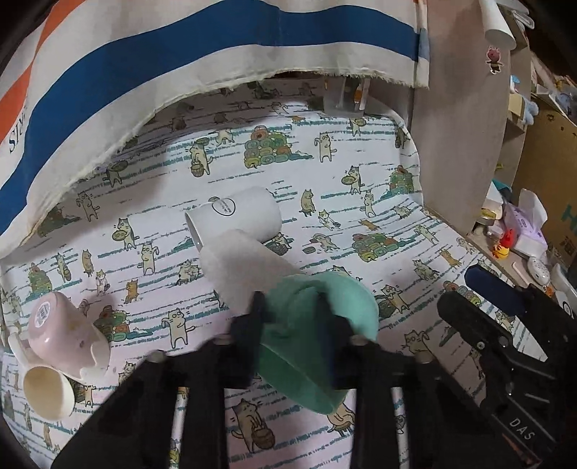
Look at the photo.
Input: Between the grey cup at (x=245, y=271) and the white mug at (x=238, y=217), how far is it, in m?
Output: It comes to 0.086 m.
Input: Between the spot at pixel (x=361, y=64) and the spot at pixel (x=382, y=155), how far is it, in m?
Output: It comes to 0.198 m.
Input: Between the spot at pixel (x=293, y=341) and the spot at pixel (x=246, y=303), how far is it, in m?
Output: It comes to 0.073 m.
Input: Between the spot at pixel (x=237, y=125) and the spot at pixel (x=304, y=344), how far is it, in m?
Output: It comes to 0.298 m.
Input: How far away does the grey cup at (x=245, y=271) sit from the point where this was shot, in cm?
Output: About 19.0 cm from the camera.
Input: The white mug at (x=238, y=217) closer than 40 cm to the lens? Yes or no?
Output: Yes
